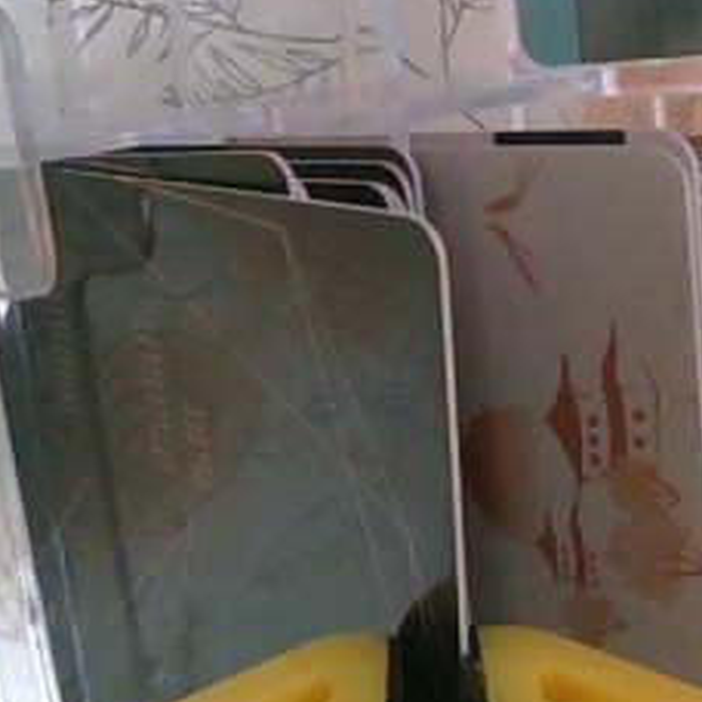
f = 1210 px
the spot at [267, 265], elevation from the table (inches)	2.4
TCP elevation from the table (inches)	2.6
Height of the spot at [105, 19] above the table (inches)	0.0
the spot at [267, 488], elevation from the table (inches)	2.2
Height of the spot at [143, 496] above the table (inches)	1.4
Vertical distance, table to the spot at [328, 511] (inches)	2.5
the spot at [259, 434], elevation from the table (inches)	2.2
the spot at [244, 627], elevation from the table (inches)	1.9
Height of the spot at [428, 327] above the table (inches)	2.9
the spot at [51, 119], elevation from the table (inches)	0.0
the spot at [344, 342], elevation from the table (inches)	2.6
